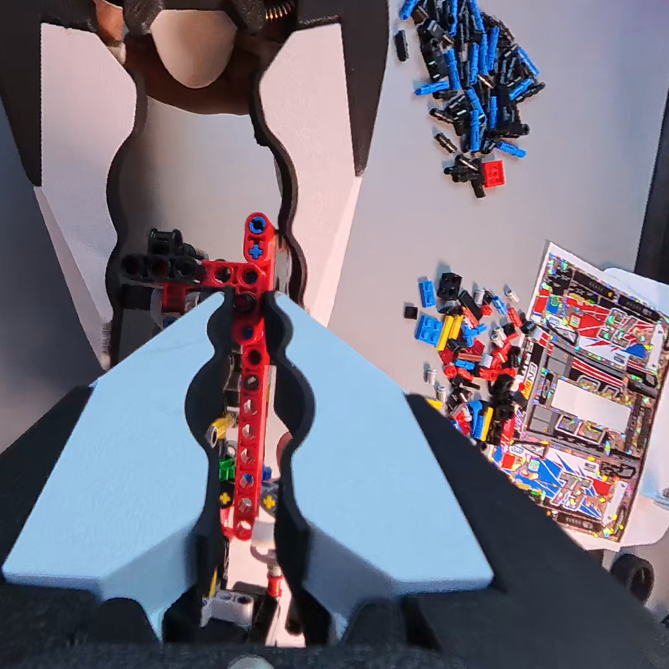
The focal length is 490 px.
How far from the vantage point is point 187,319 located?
11.2cm

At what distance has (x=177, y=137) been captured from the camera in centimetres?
23.3

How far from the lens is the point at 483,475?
8.3 centimetres

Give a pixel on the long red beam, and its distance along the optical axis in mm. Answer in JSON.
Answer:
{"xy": [248, 391], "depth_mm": 149}

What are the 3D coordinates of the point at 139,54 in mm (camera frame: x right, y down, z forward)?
(-67, -94, 157)

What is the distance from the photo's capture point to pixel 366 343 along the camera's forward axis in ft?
1.004

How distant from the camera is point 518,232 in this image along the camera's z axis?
37.7 cm

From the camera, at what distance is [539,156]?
1.262ft

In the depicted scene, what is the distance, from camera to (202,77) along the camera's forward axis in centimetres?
16.0

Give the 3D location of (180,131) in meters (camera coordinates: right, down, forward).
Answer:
(-0.078, -0.100, 0.234)

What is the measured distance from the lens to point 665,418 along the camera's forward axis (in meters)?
0.493
